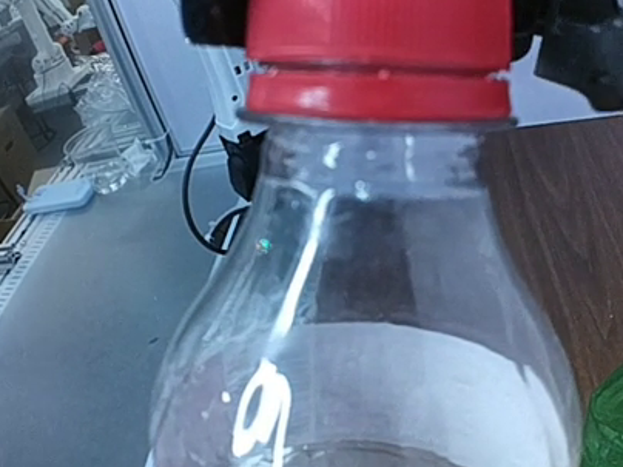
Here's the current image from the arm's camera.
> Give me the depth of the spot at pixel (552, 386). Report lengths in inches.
2.5 inches.
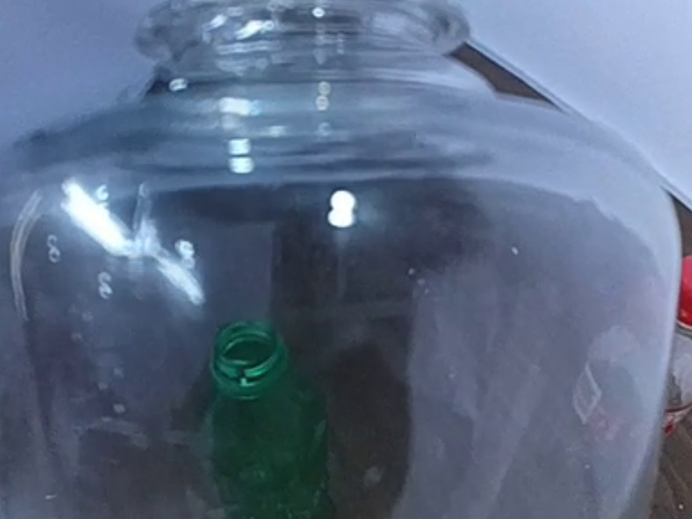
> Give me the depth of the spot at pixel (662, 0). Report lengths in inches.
19.3 inches.
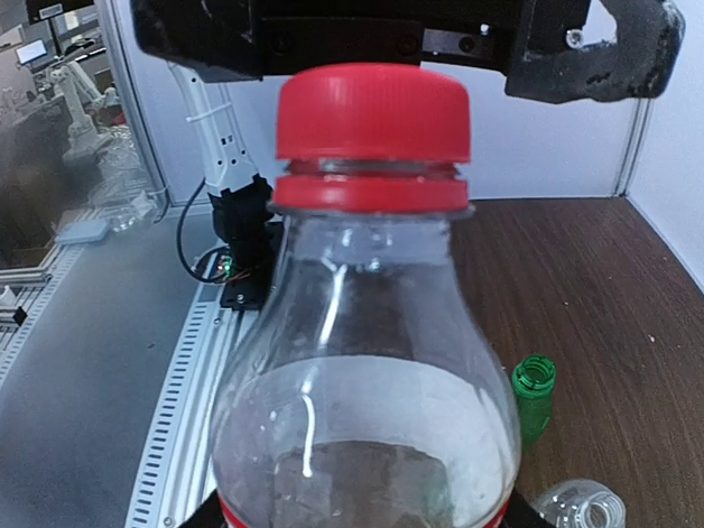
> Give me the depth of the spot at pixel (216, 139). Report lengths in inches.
16.9 inches.
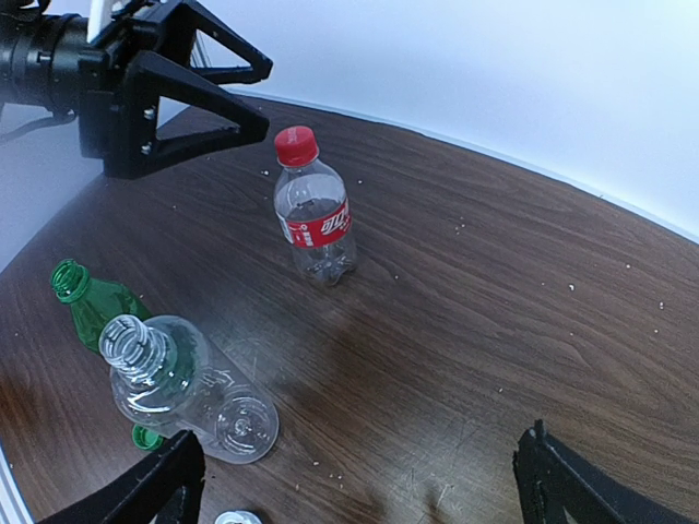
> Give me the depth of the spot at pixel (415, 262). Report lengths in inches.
14.7 inches.
